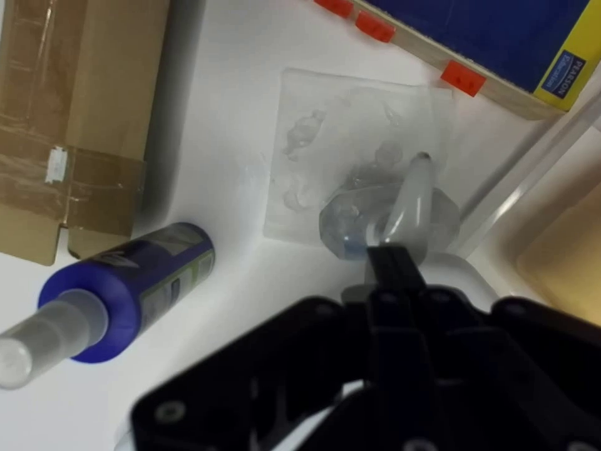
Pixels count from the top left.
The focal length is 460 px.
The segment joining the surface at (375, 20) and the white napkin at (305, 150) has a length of 9.7 cm.
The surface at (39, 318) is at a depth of 18.4 cm.
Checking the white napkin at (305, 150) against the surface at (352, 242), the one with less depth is the surface at (352, 242).
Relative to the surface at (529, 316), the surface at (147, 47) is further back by 16.8 cm.
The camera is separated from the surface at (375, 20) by 29.1 cm.
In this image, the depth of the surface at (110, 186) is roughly 29.8 cm.
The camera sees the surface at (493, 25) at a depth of 27.5 cm.
